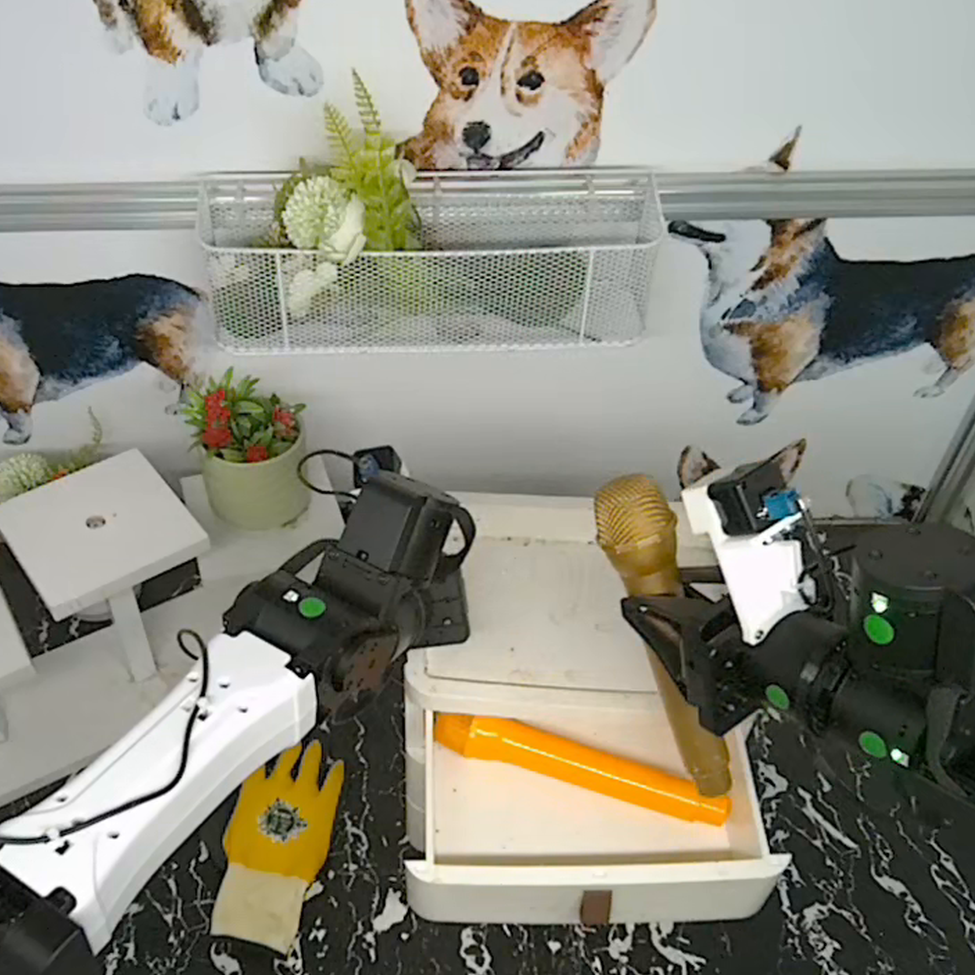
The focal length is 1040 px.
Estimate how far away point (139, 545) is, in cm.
91.9
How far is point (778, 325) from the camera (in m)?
1.080
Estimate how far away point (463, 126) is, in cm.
91.5
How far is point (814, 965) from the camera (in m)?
0.905
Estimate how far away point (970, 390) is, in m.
1.136
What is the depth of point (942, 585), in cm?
45.4
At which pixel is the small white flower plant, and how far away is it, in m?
(15, 473), 1.073 m
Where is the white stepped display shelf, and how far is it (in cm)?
(100, 531), 93.0 cm
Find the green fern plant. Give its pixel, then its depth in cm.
(362, 196), 82.8 cm
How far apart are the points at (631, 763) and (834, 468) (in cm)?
59.5
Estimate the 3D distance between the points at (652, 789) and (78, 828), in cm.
46.2
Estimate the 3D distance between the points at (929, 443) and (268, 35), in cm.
84.4
